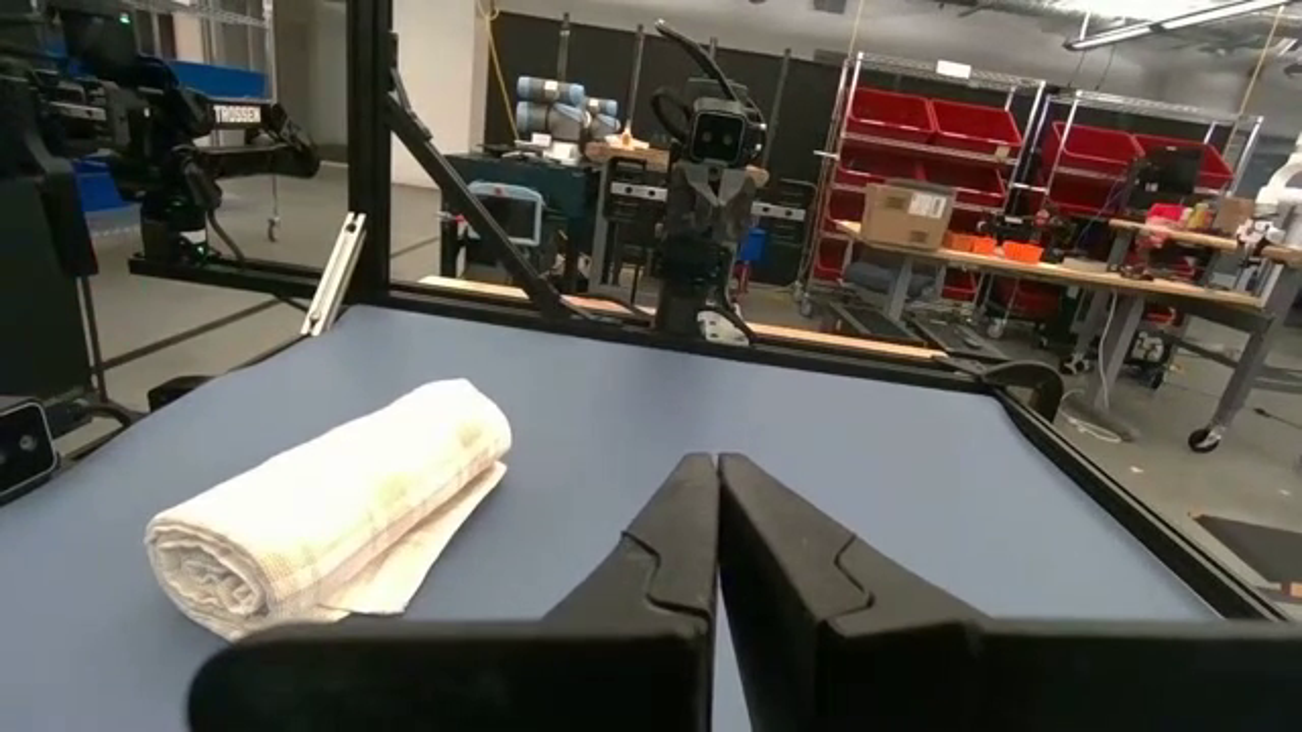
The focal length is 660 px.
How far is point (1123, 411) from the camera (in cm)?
320.6
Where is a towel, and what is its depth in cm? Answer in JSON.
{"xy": [306, 545], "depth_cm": 28.5}
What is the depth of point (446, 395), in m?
0.409
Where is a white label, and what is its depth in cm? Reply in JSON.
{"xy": [928, 204], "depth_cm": 261.8}
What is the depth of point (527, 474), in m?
0.456
